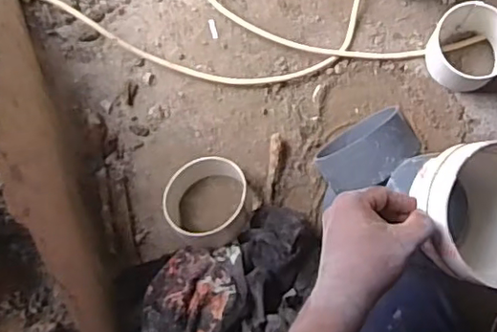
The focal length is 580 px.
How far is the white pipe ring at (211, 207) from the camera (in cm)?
80.8
